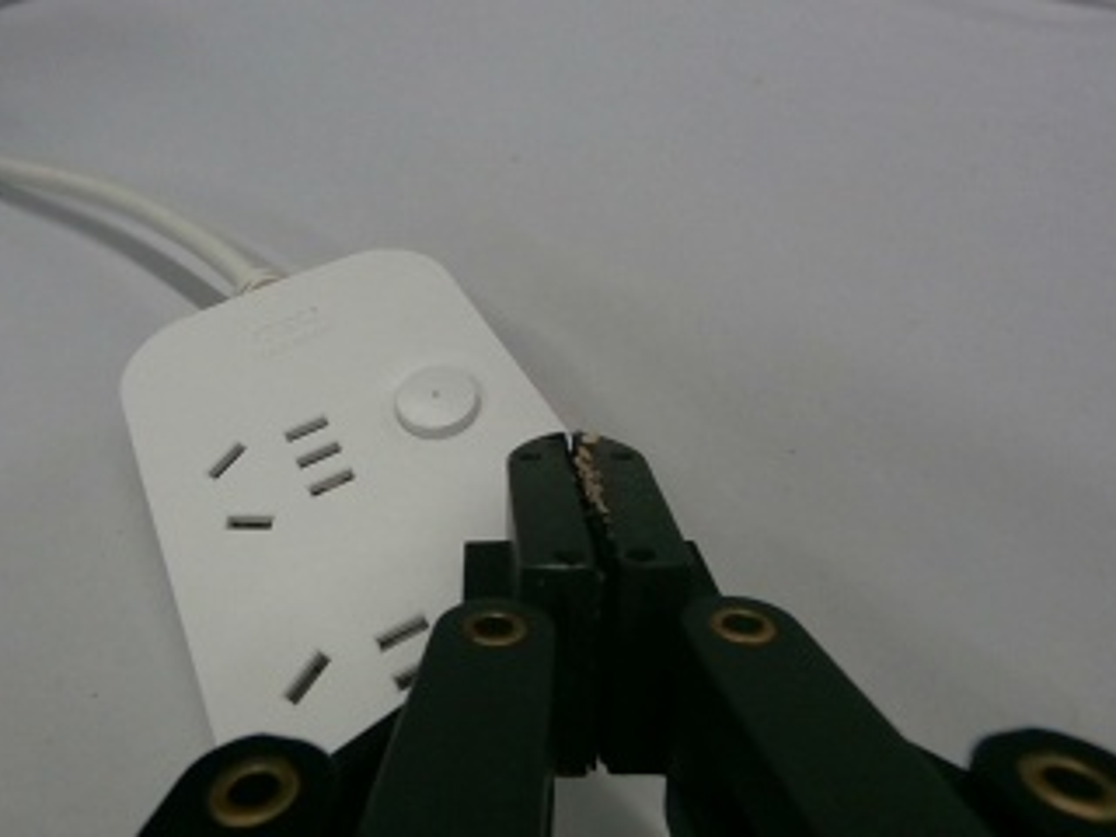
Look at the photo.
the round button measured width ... 14 millimetres
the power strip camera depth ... 134 millimetres
